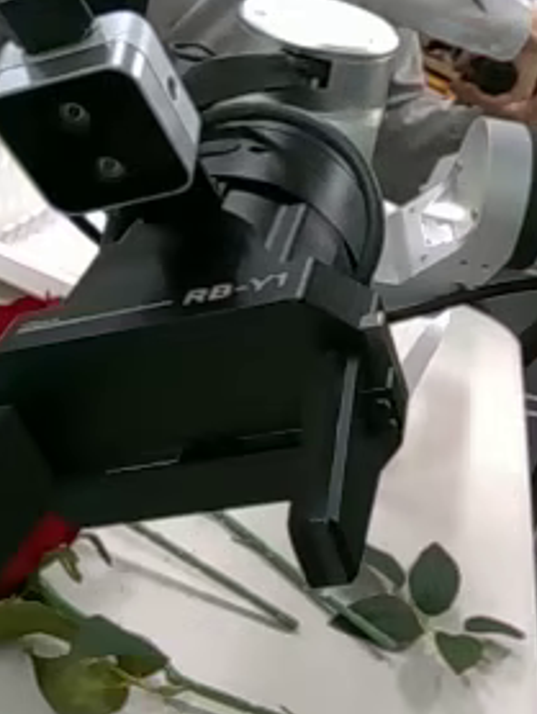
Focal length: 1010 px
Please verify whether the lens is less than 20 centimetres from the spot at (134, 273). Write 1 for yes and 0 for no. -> 0
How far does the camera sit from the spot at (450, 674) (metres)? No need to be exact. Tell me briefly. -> The camera sees the spot at (450, 674) at a depth of 0.57 metres.
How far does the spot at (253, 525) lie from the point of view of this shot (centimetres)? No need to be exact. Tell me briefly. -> The distance between the lens and the spot at (253, 525) is 62 centimetres.
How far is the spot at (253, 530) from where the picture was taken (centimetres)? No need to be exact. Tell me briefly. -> From the viewpoint of this photo, the spot at (253, 530) is 62 centimetres away.
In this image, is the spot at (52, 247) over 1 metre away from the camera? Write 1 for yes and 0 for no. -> 0
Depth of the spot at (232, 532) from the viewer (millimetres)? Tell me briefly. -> From where the picture was taken, the spot at (232, 532) is about 607 millimetres away.
